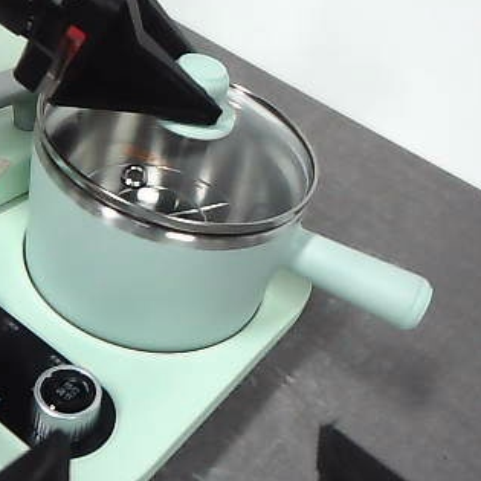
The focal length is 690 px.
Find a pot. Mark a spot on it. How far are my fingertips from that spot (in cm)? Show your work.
Where the fingertips would meet: pixel (198, 451), depth: about 12.3 cm
Pot: pixel (165, 223), depth: about 32.6 cm
Ahead = object depth - fingertip depth = 32.6 - 12.3 = 20.3 cm
Right of the fingertips: about -1.4 cm
Down from the fingertips: about -6.0 cm
Straight-line distance = sqrt(ahead^2 + right^2 + down^2) = sqrt(20.3^2 + (-1.4)^2 + (-6.0)^2) = 21.2 cm
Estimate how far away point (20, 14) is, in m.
0.324
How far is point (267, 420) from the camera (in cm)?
44.3
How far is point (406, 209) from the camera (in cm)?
65.7
